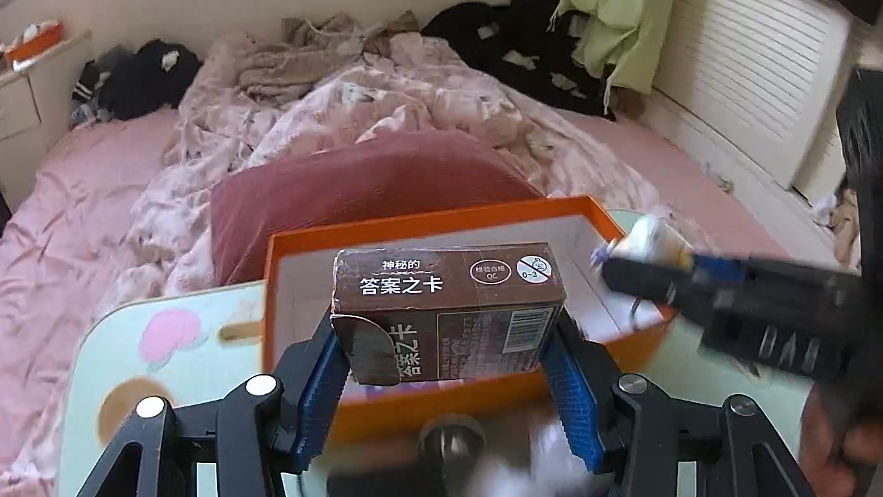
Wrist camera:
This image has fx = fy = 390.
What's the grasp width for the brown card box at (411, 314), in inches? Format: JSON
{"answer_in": 2.2}

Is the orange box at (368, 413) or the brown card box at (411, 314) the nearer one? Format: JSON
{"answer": "brown card box"}

